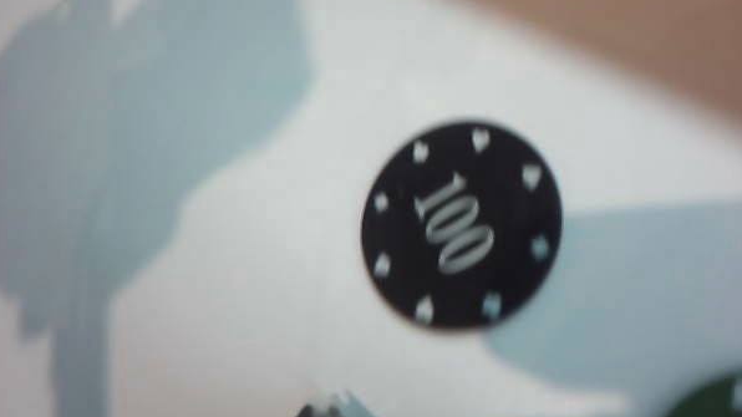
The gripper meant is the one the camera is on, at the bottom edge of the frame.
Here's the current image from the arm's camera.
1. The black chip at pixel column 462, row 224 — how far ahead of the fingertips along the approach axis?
About 2.3 cm.
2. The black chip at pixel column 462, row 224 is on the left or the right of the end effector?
Right.
